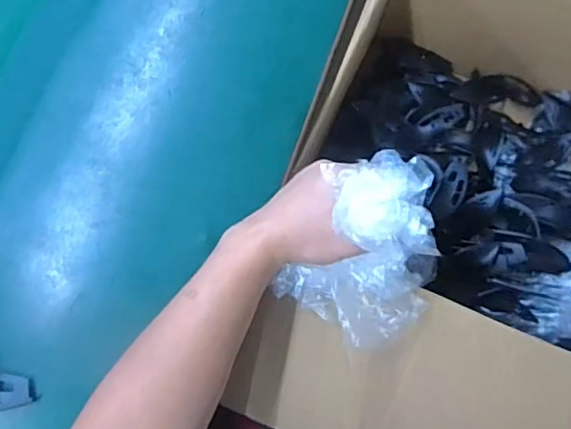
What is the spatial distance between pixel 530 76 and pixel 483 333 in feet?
1.30

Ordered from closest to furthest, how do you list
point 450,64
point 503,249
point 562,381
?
point 562,381 < point 503,249 < point 450,64

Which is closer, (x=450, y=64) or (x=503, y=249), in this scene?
(x=503, y=249)

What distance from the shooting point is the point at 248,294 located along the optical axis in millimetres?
440

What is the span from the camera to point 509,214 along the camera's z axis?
70.0 cm

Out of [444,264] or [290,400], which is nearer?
[290,400]

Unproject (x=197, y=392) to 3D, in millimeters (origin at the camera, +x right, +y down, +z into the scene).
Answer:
(-69, 136, 417)

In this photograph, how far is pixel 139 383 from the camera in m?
0.40

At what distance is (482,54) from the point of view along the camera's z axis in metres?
0.74

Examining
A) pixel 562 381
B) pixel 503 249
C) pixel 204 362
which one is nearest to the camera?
pixel 204 362

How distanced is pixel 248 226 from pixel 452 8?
1.373ft

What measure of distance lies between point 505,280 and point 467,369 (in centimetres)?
20.9

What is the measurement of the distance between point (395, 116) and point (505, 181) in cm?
15.8

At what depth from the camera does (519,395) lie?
1.663 feet

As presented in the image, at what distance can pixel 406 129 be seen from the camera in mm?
724

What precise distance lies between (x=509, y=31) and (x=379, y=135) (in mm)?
203

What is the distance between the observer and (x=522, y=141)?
724 mm

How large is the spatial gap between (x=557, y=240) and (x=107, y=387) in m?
0.55

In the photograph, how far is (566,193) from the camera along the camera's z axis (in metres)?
0.69

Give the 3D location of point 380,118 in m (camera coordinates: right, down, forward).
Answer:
(0.120, -0.124, 0.706)

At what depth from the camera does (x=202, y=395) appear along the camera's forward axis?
41.9cm

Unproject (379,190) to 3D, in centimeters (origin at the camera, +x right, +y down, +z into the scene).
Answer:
(7.2, -1.9, 43.0)
